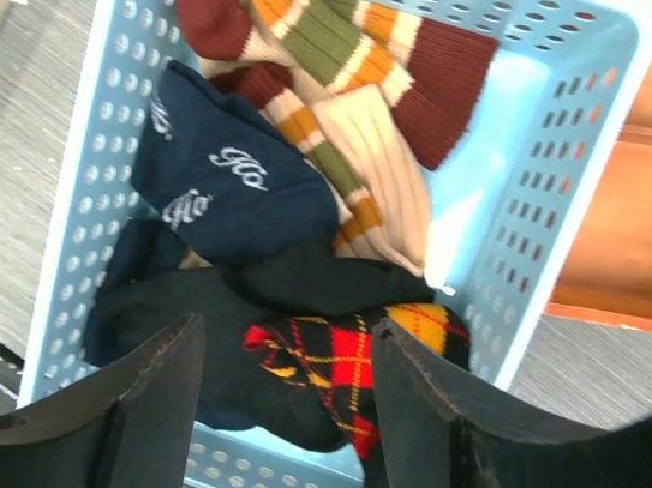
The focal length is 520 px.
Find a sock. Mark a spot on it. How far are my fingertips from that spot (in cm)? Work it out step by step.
Where the fingertips would meet: at (283, 328), depth ≈ 14.9 cm
Sock: at (238, 193), depth ≈ 26.5 cm
Ahead = object depth − fingertip depth = 26.5 − 14.9 = 11.6 cm
Right of the fingertips ≈ -2.5 cm
Down from the fingertips ≈ -5.5 cm
Total distance = √(ahead² + right² + down²) = √(11.6² + (-2.5)² + (-5.5)²) = 13.1 cm
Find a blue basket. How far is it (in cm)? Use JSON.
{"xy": [574, 19], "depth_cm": 20.8}
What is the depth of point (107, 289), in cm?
27.9
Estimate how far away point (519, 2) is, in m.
0.210
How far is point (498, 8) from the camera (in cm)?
22.1
